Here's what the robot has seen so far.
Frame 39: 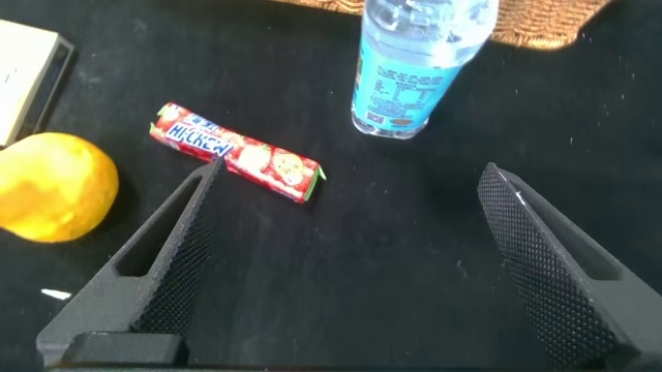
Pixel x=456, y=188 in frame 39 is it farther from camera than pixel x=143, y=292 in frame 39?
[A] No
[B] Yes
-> B
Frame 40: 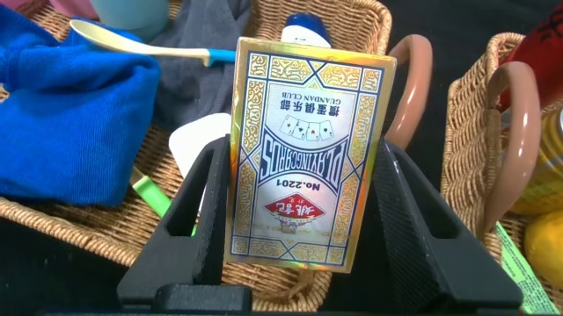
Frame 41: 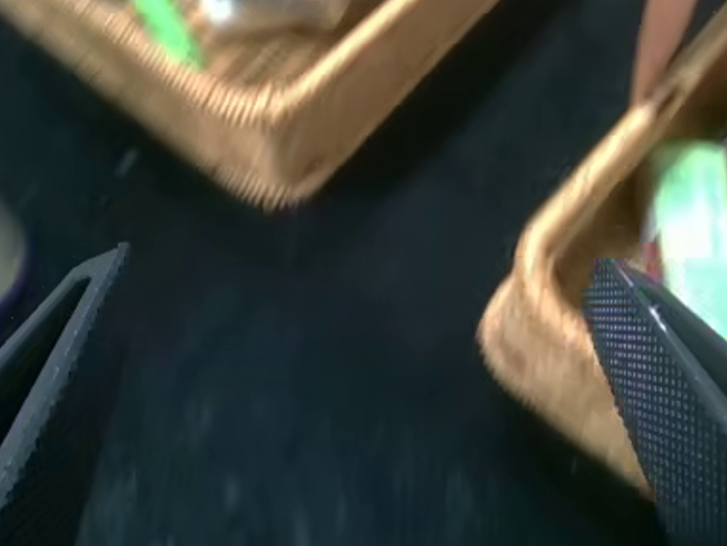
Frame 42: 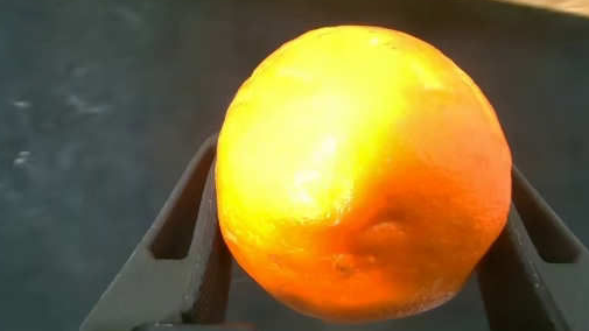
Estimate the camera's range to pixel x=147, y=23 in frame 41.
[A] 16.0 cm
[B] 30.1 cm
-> B
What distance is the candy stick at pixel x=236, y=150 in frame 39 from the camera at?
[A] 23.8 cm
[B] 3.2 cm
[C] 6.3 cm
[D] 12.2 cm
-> A
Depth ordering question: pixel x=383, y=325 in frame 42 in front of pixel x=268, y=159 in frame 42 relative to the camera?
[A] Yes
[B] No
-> B
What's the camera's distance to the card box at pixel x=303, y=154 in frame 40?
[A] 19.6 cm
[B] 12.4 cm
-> B
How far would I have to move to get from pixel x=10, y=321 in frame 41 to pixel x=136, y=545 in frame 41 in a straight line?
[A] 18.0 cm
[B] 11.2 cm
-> B
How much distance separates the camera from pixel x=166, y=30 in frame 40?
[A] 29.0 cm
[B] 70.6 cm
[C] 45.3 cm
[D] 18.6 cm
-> A
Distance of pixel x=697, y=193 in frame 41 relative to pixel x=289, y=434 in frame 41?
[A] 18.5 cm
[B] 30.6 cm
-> A
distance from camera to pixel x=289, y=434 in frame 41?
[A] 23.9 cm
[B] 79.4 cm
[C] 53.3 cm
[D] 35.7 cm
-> A
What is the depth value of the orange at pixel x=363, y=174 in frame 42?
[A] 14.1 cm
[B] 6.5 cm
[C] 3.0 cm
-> B
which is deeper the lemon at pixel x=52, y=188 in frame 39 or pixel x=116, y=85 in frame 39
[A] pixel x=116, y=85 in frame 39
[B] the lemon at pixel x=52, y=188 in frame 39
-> A
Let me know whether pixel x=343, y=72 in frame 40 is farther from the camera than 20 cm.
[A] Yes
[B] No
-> B
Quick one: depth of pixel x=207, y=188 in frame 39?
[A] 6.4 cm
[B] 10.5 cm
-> B
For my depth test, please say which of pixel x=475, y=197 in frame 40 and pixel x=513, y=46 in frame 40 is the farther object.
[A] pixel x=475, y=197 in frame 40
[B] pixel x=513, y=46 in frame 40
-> B
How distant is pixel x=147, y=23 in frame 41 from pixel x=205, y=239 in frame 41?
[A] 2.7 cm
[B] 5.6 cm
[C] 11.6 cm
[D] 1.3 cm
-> C
